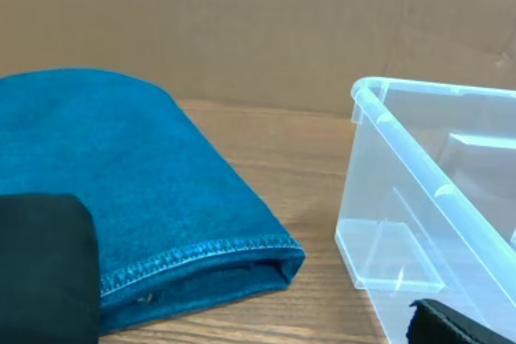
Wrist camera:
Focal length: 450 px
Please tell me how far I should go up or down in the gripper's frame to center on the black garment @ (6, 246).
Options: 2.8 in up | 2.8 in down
2.8 in down
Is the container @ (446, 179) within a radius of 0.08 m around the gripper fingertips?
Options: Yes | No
No
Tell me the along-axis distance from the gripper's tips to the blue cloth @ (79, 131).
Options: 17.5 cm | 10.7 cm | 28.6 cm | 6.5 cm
28.6 cm
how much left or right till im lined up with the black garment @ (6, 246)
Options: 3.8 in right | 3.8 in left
3.8 in left
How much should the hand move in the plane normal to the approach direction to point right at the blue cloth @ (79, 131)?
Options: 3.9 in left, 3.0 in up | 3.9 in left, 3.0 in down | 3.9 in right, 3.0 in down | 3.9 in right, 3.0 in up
3.9 in left, 3.0 in down
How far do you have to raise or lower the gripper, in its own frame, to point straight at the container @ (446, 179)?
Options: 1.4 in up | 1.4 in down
1.4 in down
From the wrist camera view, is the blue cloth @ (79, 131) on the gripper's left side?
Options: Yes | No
Yes
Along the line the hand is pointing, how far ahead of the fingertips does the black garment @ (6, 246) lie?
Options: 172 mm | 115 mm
115 mm
